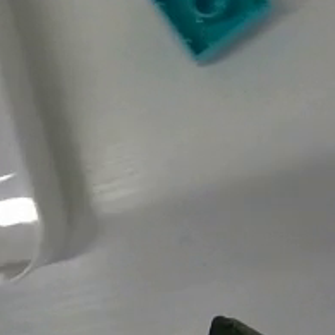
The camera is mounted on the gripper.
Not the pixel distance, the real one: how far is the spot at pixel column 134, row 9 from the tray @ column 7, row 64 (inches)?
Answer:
2.2 inches
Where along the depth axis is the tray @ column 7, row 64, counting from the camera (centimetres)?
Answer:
28.2 centimetres
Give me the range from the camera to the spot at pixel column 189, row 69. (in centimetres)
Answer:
27.8 centimetres
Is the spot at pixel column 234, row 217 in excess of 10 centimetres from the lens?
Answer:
yes
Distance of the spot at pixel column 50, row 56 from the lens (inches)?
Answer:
11.2 inches
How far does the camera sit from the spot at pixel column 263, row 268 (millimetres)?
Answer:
274 millimetres
